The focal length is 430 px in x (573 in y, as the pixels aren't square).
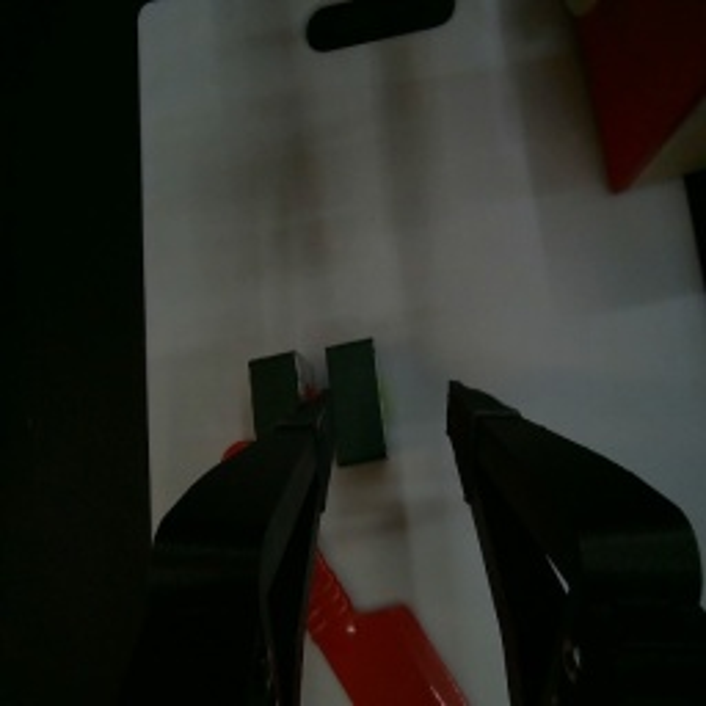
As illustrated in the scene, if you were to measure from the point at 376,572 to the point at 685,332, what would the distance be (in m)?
0.167

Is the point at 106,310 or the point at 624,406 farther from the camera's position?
the point at 106,310

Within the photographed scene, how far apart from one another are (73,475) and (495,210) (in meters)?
0.239

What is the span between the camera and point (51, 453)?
223 millimetres

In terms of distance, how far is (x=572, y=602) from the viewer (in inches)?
2.90

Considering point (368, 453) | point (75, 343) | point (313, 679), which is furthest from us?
point (75, 343)

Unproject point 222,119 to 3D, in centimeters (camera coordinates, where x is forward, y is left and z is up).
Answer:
(24.0, 7.5, 9.8)

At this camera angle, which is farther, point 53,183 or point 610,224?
point 53,183

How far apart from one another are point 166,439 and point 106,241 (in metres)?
0.092

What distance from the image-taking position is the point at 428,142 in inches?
8.89

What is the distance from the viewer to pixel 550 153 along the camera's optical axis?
21.8 cm

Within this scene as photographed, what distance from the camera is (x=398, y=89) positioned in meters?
0.232

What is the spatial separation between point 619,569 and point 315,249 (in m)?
0.180

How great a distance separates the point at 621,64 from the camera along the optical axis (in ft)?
0.616

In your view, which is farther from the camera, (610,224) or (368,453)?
(610,224)

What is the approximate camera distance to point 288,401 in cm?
17.8

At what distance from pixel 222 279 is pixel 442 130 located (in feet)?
0.427

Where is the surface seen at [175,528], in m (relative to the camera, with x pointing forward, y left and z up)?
(0.076, 0.032, -0.023)

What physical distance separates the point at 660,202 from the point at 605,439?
93 mm

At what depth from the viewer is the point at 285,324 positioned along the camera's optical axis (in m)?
0.220

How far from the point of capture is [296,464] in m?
0.099

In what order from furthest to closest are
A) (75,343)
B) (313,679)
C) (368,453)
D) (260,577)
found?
(75,343), (313,679), (368,453), (260,577)

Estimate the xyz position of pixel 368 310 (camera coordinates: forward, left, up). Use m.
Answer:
(0.217, -0.006, 0.016)
